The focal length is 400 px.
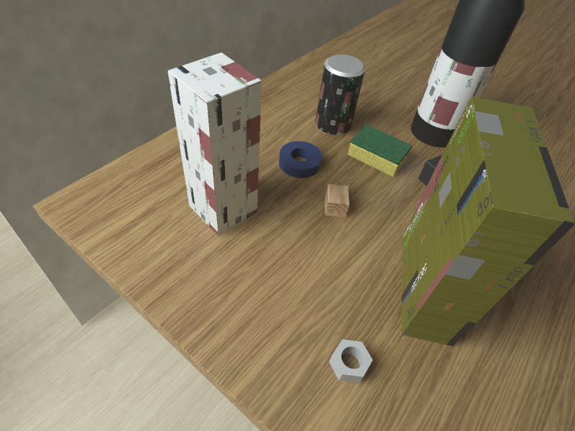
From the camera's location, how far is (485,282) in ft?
1.205

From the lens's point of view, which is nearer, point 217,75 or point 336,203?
point 217,75

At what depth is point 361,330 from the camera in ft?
1.550

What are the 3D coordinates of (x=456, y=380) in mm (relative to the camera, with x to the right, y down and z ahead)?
(189, 184, 443)

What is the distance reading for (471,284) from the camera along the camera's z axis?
0.374 meters

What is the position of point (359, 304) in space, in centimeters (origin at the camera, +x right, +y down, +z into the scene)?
(8.9, 11.1, 49.5)

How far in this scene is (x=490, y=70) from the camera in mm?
609

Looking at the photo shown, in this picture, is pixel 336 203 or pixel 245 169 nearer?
pixel 245 169

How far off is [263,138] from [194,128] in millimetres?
264

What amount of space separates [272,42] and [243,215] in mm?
847

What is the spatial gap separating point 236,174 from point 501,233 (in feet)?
0.971

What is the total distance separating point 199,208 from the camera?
0.548m

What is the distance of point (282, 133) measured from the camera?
0.702 metres

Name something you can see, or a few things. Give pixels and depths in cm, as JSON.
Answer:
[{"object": "block", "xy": [336, 200], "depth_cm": 56.5}, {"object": "sponge", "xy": [379, 150], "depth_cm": 64.2}, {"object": "box", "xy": [479, 221], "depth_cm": 31.6}]

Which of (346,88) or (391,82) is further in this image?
(391,82)

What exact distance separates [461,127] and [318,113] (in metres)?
0.329

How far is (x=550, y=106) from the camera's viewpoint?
83.3 centimetres

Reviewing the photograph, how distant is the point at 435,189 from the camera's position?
1.499 feet
